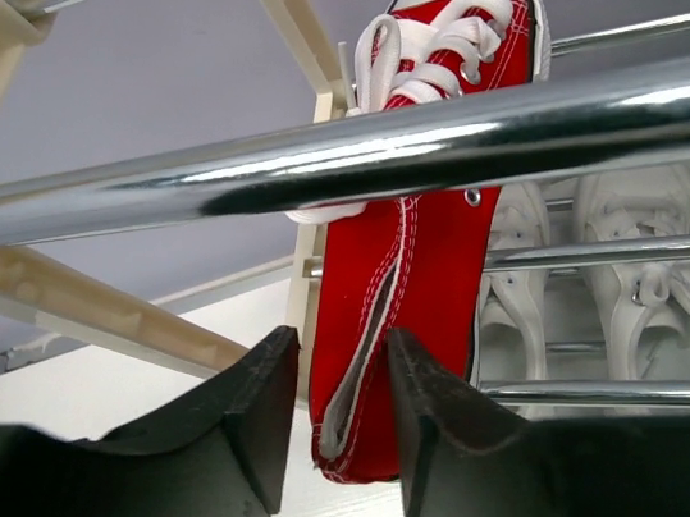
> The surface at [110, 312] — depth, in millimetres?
132 millimetres.
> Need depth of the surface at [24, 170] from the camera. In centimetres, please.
35.1 centimetres.
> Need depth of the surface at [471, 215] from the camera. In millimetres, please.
181 millimetres.
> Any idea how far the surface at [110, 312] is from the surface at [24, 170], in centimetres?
28.0 centimetres.
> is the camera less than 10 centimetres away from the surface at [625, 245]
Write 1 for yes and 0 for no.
0
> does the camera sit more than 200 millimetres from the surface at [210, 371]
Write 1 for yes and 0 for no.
0
